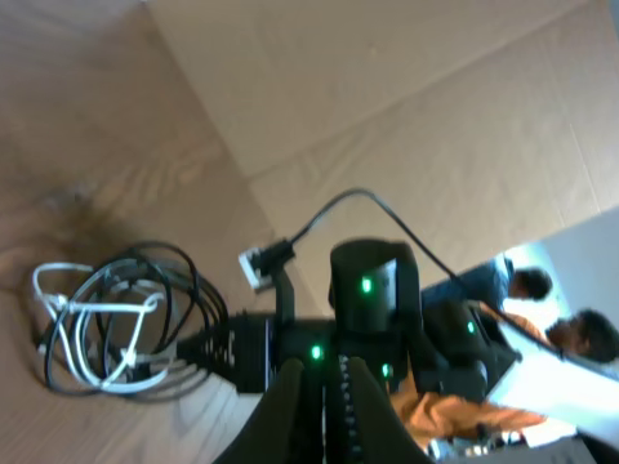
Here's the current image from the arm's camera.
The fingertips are 11 in off the table.
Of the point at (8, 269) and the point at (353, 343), the point at (353, 343) is higher.
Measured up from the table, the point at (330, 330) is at 8 in.
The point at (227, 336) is 4 in above the table.
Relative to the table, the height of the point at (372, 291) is 10 in.
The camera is 12 in above the table.
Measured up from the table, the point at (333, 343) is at 8 in.
